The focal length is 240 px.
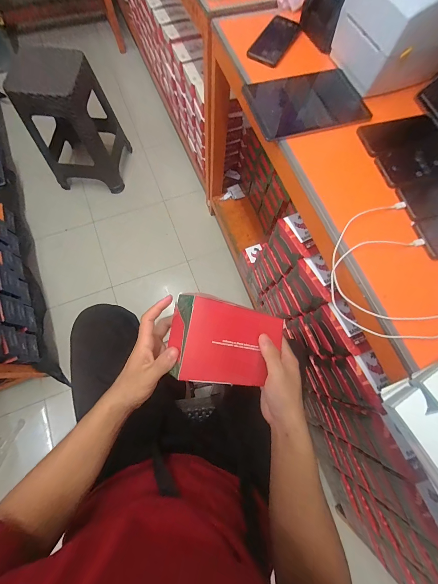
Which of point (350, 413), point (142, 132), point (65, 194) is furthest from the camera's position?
point (142, 132)

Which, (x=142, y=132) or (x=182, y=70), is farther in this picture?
(x=142, y=132)

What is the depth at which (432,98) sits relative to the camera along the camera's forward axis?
549 millimetres

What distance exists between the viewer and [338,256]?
0.440 m

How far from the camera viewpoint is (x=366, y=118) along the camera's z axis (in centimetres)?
53.8

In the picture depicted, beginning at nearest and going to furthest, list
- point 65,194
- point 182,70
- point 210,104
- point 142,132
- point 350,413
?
point 350,413, point 210,104, point 182,70, point 65,194, point 142,132

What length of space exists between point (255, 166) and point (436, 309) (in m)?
0.857

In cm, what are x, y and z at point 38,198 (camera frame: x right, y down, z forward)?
(-98.7, -51.3, 133.8)

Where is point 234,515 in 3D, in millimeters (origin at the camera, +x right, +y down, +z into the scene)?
(23, 334, 366)

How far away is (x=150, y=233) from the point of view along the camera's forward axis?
134.5cm

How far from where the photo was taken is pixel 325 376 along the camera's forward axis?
25.88 inches

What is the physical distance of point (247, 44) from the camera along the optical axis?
587 millimetres

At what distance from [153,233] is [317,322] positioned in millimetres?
1037

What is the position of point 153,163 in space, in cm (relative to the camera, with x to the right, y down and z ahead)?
(-38.9, -76.0, 145.0)

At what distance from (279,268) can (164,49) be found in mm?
1134

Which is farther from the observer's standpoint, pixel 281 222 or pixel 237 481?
pixel 281 222

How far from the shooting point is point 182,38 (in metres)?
0.976

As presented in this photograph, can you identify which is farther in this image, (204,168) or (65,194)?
(65,194)

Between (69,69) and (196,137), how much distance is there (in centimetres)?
57.1

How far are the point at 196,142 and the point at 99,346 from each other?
103.6 centimetres

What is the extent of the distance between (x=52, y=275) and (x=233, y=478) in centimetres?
139.4

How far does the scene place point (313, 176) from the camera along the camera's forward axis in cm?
57.3

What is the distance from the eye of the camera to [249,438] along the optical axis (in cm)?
45.6
